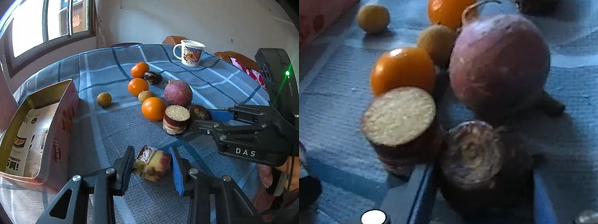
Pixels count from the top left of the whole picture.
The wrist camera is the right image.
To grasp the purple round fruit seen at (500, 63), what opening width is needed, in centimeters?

Somewhere near 4.8 cm.

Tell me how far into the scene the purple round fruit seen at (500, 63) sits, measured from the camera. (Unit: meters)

It's about 0.120 m away.

